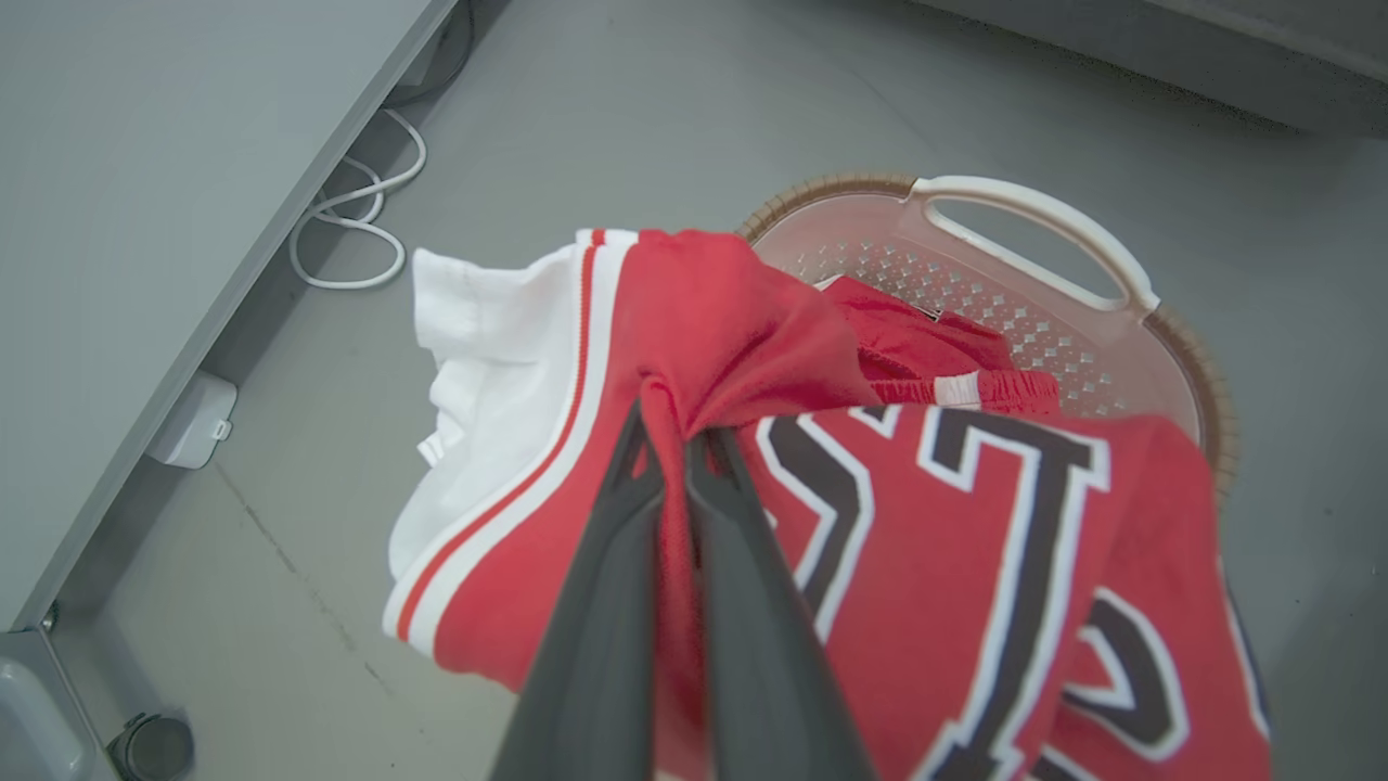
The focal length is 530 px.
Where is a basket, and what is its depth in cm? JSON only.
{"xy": [860, 226], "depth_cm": 28.8}
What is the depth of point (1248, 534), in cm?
30.2
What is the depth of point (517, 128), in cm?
53.0
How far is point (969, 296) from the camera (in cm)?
28.9
